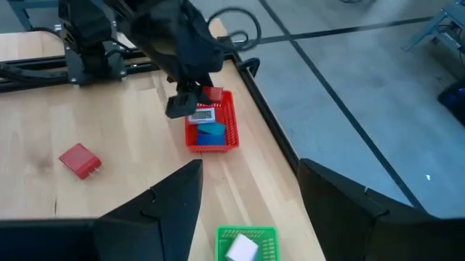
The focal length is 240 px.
Prompt: When the green basket located at [262, 235] is moved to the red block located at [78, 158], is the motion up or down in the image?
Response: up

Prompt: At a 14 centimetres opening, is the red block located at [78, 158] too wide for the gripper fingers?
Response: no

Prompt: Compared with the green basket located at [262, 235], is the red block located at [78, 158] further right or left in the photo?
Response: left

